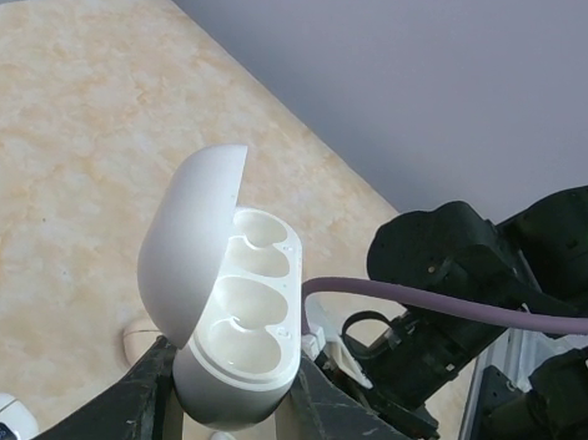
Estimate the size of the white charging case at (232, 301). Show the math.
Real size: about 5.6 cm
Edge pixels: (182, 165), (273, 411)
Size in pixels = sqrt((273 - 182)^2 + (411 - 165)^2) = 262 px
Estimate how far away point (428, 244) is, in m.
0.321
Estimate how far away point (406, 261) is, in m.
0.329
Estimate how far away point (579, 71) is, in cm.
67.1
